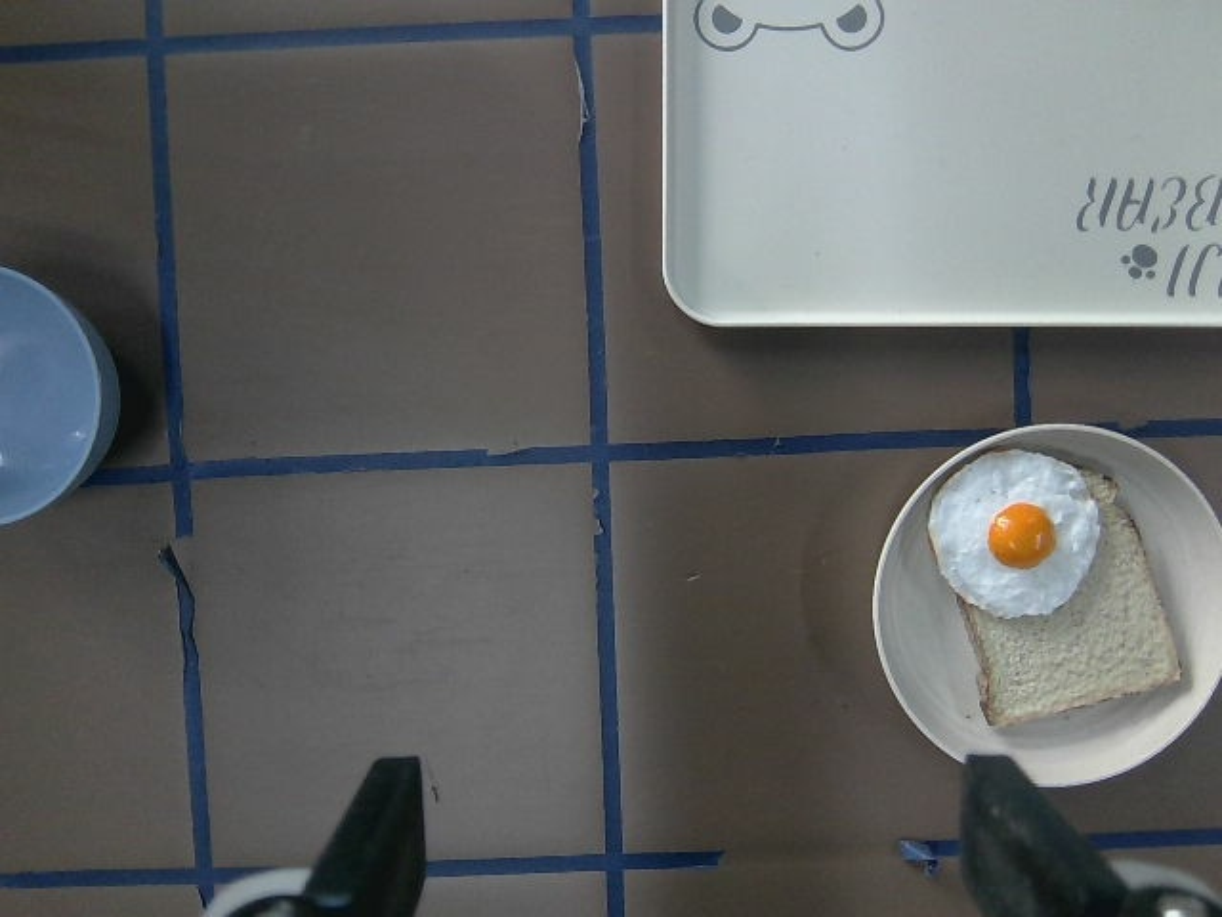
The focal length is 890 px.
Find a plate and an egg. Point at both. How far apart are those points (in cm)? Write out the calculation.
Plate: at (1093, 744), depth ≈ 49.3 cm
Egg: at (1016, 514), depth ≈ 46.9 cm
Offset in the image plane ≈ 14.0 cm
Depth offset = 49.3 − 46.9 = 2.4 cm
Distance = √(offset in the image plane² + depth offset²) = √(14.0² + 2.4²) = 14.2 cm
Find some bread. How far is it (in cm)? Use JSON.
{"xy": [1104, 648], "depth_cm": 48.5}
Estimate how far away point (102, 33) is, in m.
0.49
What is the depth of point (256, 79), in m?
0.49
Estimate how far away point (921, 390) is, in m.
0.50
